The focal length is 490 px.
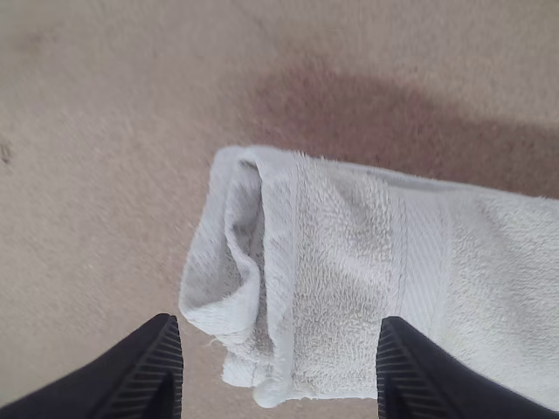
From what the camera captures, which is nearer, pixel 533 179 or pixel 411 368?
pixel 411 368

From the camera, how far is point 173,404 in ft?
0.292

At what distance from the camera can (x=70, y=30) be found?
23.0cm

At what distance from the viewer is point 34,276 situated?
0.824 feet

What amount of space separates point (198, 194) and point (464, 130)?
12.9cm

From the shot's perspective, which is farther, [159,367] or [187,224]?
[187,224]

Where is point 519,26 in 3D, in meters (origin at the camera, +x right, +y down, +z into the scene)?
(0.117, -0.097, 0.195)

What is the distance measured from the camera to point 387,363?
3.44 inches

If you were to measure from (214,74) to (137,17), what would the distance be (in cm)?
5.9

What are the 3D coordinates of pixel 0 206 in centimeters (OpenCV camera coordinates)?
(-17.9, -0.9, 25.1)

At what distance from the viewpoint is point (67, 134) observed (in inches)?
9.35

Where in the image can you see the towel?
(357, 263)

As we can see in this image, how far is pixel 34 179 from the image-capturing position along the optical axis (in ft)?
0.801

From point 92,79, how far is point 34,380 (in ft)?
0.640

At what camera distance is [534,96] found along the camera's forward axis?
0.199 meters

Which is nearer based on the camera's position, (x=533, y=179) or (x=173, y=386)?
(x=173, y=386)

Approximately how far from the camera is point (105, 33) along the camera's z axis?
22.7 centimetres

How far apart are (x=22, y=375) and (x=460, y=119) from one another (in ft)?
1.005
